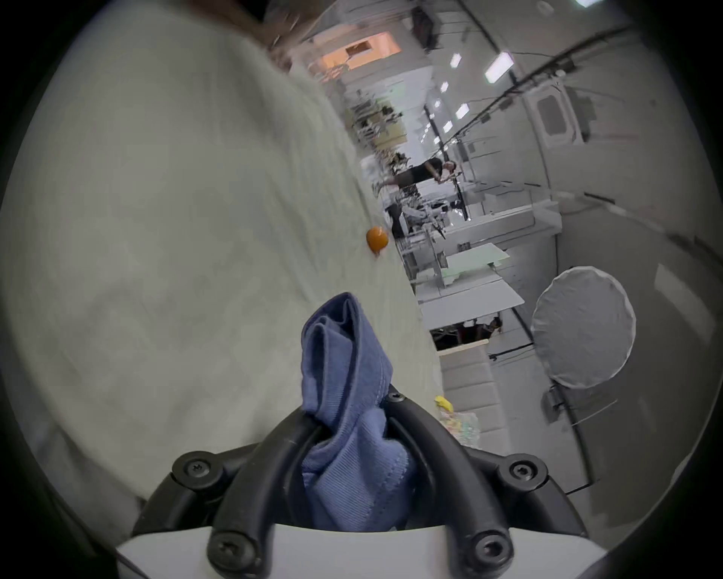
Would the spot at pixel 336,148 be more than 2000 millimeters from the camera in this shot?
no

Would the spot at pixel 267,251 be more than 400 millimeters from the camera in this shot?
no

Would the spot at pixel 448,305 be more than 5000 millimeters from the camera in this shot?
no

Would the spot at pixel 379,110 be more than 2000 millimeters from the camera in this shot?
yes

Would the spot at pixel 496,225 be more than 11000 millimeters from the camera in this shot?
no

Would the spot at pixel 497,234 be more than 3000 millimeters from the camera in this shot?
yes

